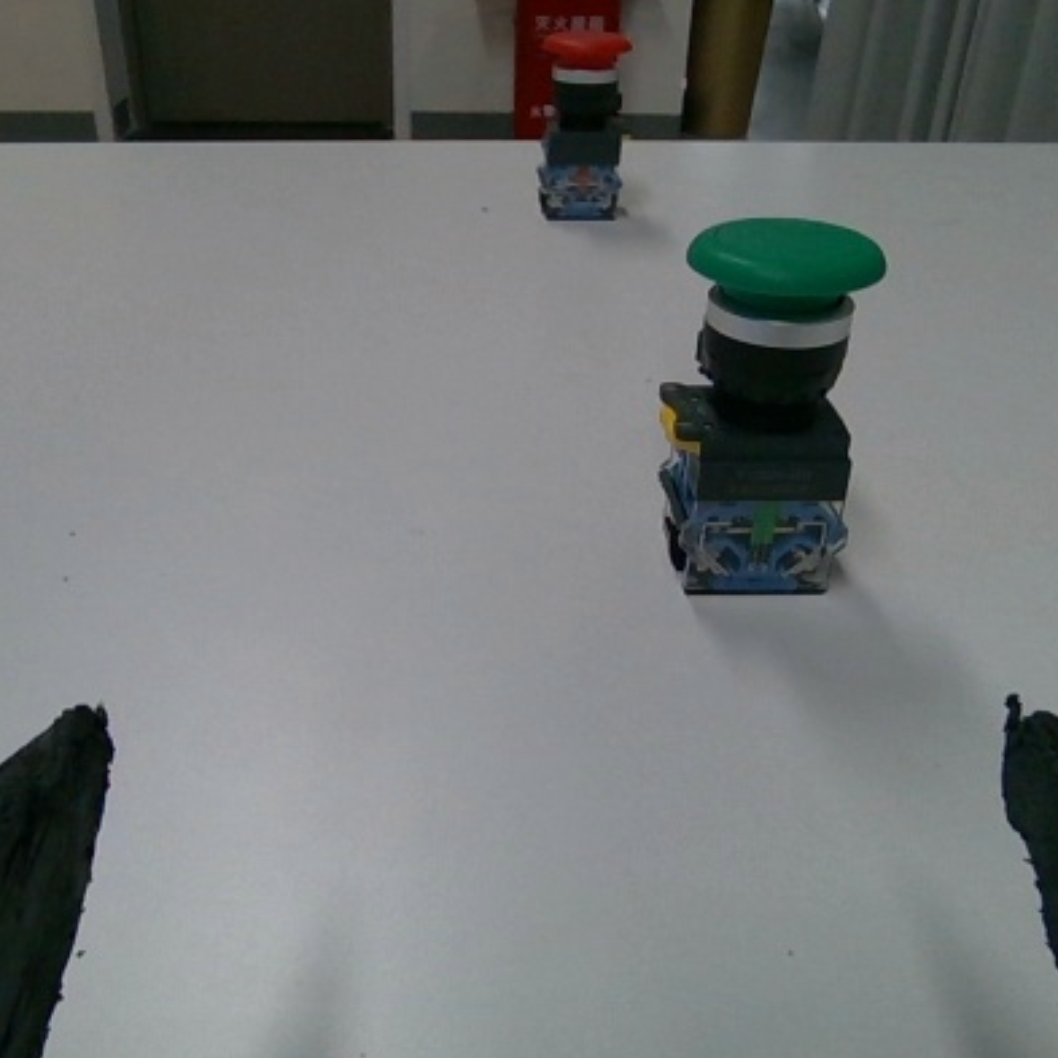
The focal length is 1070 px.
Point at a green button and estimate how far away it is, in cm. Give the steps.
Location: (776, 265)
Edges: (693, 266), (884, 266)
Size in the image = 884 - 693 = 191 px
Physical size ~ 3.6 cm
Distance from the camera = focal length * physical size / size in the image = 1070 * 3.6 / 191 = 20.2 cm
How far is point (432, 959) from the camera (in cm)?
16.8
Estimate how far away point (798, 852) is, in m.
0.19
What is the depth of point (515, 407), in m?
0.33
